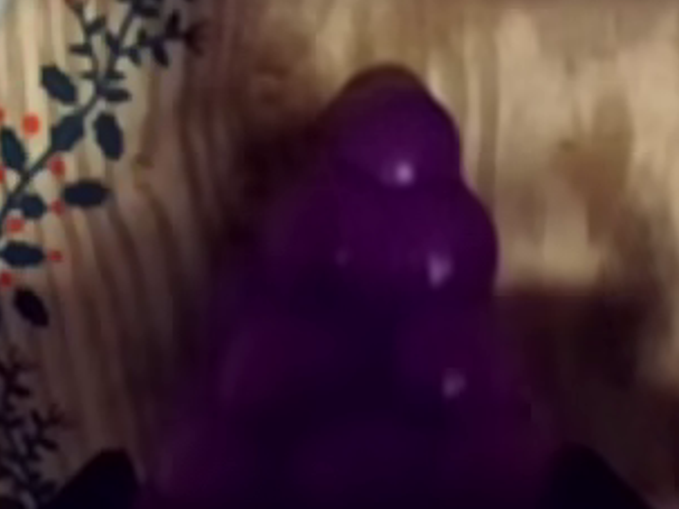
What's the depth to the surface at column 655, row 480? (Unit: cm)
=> About 13 cm.
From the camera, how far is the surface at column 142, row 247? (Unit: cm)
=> About 13 cm.
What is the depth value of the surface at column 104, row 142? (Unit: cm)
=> About 12 cm.
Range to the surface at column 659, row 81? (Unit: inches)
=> About 4 in.
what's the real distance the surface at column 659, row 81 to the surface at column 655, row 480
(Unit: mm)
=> About 63 mm.
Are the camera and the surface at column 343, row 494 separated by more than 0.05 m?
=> Yes.
